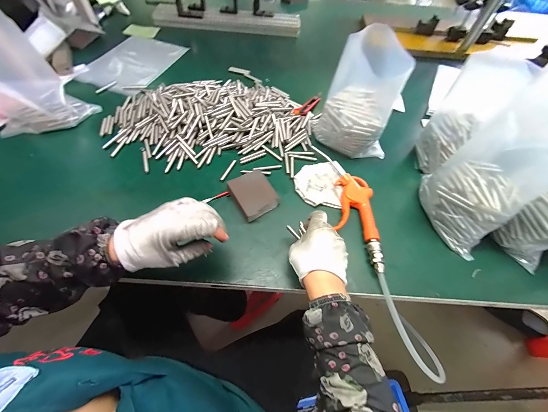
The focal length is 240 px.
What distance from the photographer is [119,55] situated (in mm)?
728

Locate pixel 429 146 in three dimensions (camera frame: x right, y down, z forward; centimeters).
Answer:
(31.2, -11.9, 49.0)

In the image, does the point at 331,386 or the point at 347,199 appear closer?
the point at 331,386

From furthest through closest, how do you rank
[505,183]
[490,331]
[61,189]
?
[490,331]
[61,189]
[505,183]

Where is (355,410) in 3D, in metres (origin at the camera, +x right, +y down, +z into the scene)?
(0.074, 0.186, 0.222)

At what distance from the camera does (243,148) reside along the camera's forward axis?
526 mm

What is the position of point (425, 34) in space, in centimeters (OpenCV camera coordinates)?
(55.0, -62.4, 88.7)

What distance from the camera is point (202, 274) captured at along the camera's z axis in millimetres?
383

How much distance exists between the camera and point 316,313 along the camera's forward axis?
0.278 meters

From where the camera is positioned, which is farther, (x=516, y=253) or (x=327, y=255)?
(x=516, y=253)

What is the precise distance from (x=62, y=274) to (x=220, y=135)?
366mm

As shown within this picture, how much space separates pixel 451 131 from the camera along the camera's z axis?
1.515ft

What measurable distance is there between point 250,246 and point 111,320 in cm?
33.5

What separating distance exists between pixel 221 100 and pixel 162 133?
15.2 centimetres

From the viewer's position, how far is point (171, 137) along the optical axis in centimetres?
52.5

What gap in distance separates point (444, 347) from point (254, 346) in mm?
1035

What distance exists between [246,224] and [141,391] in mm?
258

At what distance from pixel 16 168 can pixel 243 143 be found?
1.461ft

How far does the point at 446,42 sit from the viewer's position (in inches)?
33.76

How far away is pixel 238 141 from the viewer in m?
0.526

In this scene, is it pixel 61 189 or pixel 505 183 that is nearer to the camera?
pixel 505 183

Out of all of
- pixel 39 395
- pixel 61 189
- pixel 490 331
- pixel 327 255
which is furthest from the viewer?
pixel 490 331

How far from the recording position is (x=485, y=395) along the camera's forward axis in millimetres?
757
